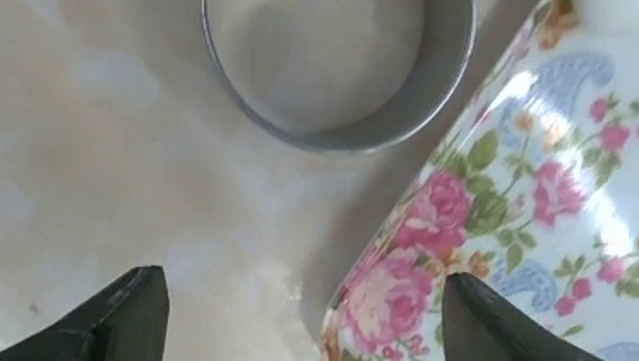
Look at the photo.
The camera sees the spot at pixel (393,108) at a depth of 0.22 meters.
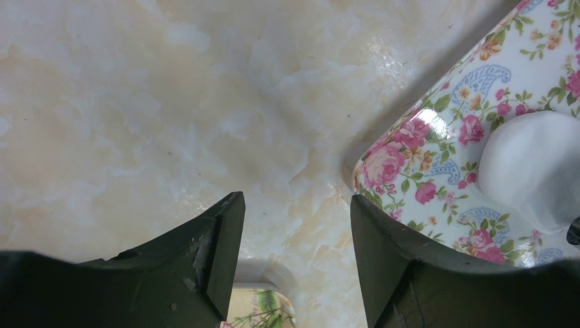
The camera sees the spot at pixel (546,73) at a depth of 0.19 meters.
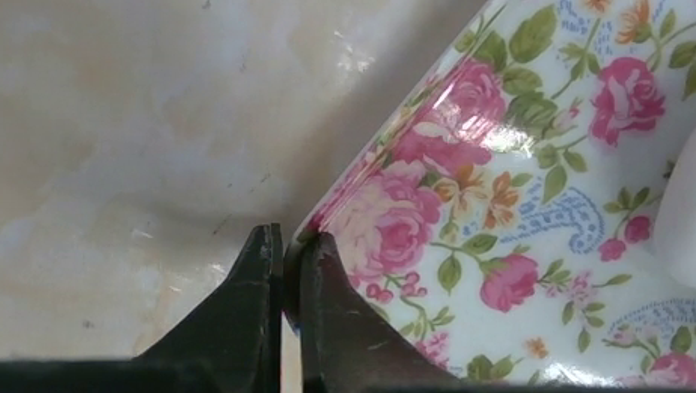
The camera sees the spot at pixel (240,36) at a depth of 0.13 meters.
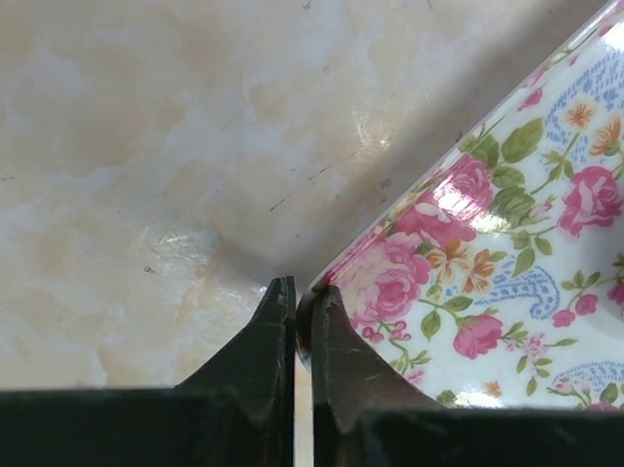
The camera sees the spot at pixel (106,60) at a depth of 0.12 meters.
